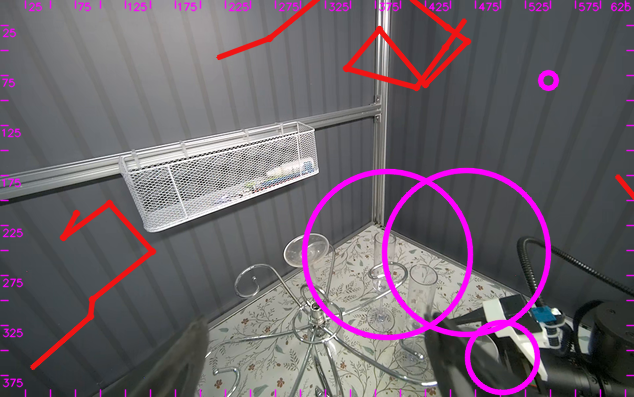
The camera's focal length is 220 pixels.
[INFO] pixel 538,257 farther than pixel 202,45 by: 5.4 inches
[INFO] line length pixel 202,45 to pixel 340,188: 22.7 inches
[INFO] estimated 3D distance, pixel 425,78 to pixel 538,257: 22.6 inches
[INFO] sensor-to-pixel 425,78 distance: 27.1 inches
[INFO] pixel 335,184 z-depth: 32.6 inches
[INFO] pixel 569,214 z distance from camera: 20.8 inches
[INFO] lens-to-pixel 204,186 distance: 17.0 inches
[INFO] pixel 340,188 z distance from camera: 33.6 inches
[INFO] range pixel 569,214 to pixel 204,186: 32.7 inches
